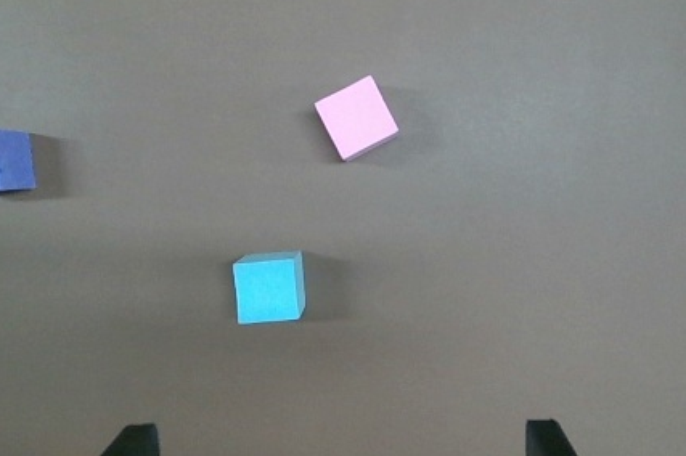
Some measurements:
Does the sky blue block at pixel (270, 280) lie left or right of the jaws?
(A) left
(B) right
A
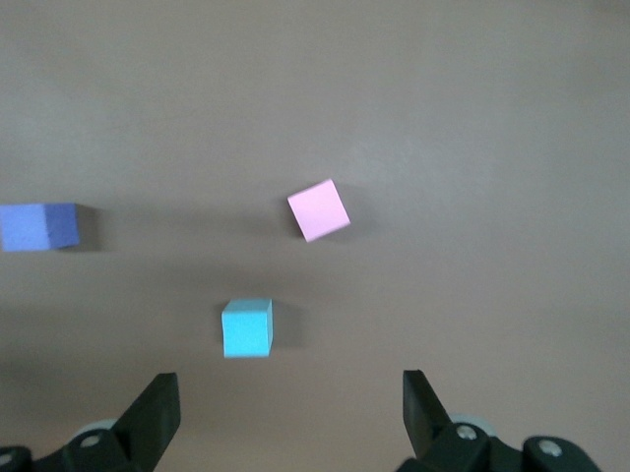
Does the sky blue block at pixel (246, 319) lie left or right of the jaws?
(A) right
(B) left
B
